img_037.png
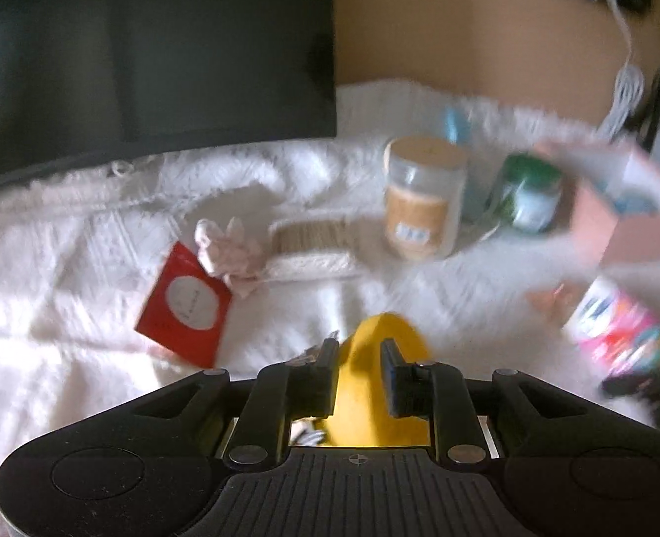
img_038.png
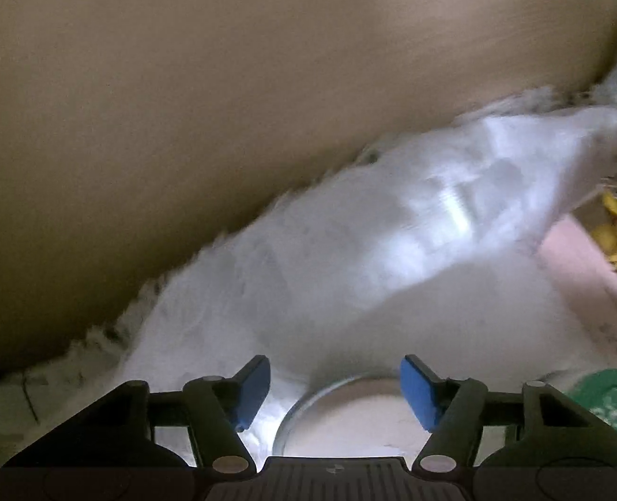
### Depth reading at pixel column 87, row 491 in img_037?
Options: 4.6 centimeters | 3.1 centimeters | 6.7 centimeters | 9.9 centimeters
4.6 centimeters

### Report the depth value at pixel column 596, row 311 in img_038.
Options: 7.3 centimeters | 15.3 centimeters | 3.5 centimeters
15.3 centimeters

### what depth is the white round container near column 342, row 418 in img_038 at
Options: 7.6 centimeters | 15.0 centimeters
15.0 centimeters

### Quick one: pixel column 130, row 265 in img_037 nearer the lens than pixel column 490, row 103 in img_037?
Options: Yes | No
Yes

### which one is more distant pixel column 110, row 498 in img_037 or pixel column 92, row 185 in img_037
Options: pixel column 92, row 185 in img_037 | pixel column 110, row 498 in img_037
pixel column 92, row 185 in img_037

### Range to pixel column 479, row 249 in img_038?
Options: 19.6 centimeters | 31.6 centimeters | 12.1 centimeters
19.6 centimeters

